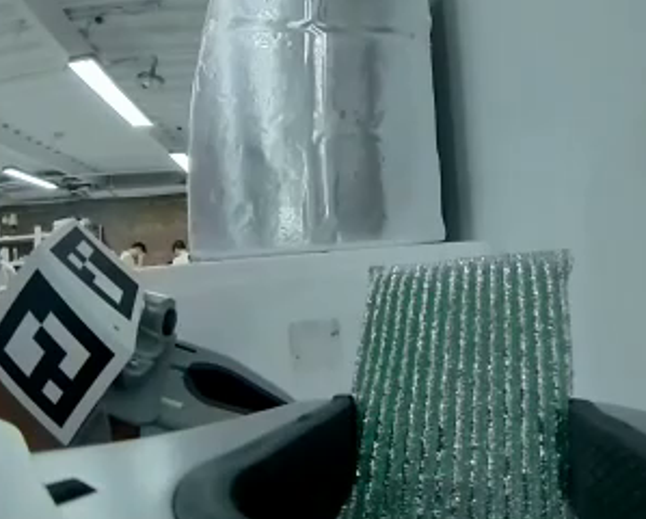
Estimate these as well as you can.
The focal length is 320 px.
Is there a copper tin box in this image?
no

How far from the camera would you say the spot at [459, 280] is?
103mm

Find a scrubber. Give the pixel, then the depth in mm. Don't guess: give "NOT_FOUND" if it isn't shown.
[463, 422], 86mm

